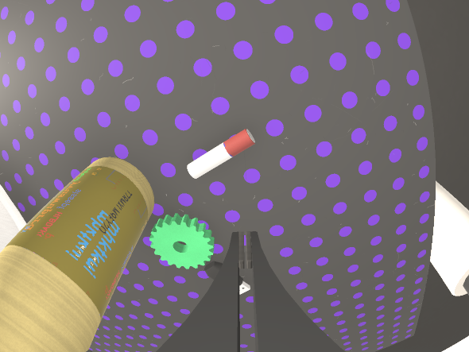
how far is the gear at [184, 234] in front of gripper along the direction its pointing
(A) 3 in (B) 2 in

A

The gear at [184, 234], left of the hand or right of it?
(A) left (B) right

A

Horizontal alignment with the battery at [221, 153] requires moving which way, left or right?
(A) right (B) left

B

